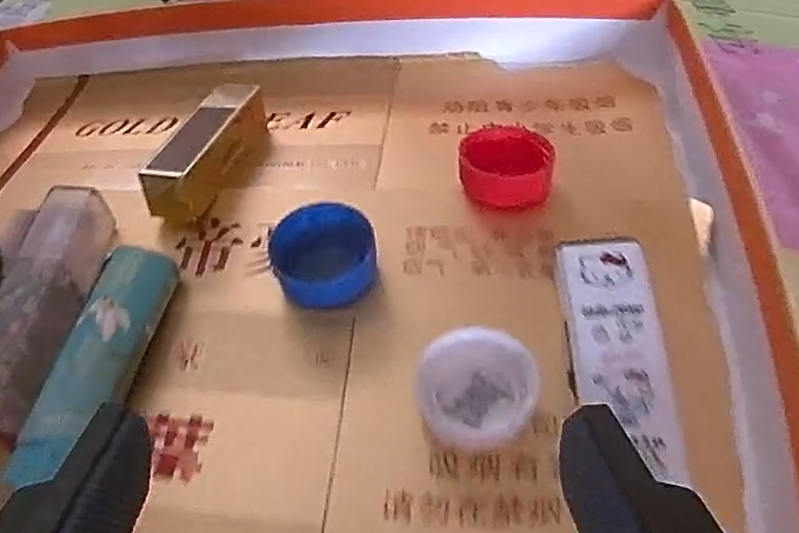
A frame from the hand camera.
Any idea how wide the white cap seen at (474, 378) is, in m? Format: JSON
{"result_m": 0.031}
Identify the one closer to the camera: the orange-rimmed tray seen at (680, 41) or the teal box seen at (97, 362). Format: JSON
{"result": "teal box"}
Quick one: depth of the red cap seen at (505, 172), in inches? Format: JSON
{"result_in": 9.2}
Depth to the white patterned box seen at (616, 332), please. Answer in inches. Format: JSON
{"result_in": 6.9}
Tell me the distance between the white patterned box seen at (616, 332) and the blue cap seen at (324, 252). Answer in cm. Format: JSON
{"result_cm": 8.5}
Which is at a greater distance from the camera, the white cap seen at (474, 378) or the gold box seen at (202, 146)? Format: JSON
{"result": "gold box"}
